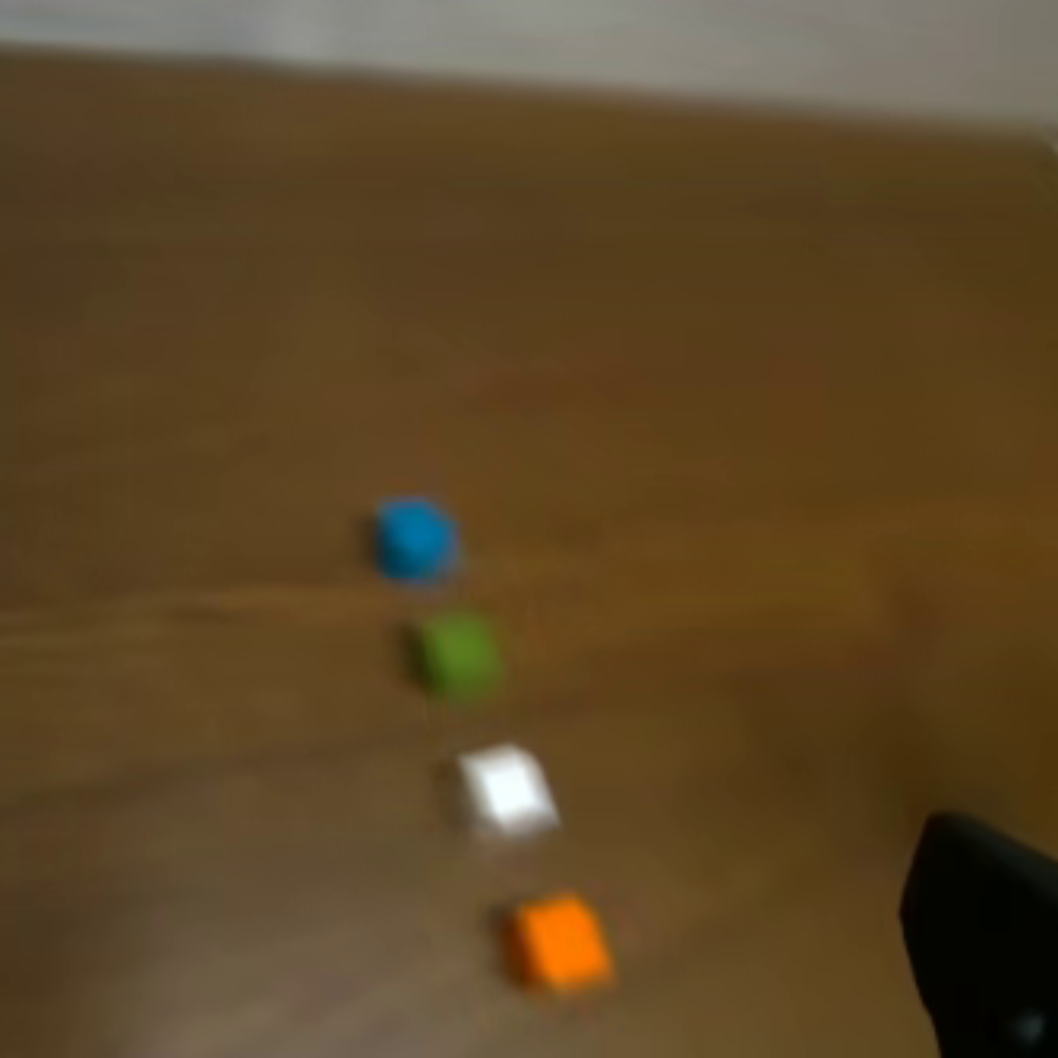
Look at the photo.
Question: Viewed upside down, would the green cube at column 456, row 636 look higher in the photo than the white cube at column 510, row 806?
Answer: no

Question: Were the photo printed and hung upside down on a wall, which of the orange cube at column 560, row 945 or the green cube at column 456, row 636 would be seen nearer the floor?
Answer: the green cube

